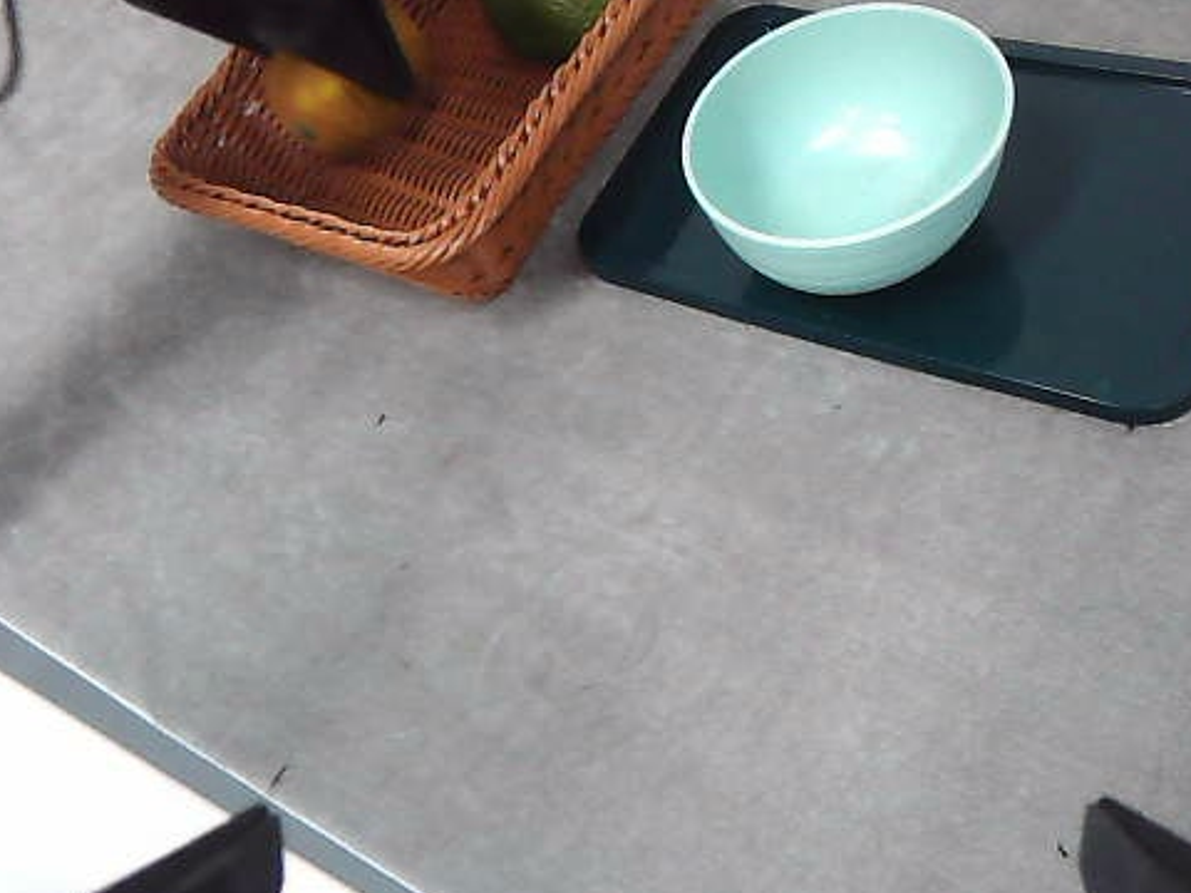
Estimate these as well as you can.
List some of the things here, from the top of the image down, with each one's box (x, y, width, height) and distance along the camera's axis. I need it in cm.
1. mint green bowl: [682, 2, 333, 293]; 46.1 cm
2. orange fruit: [263, 2, 169, 157]; 50.2 cm

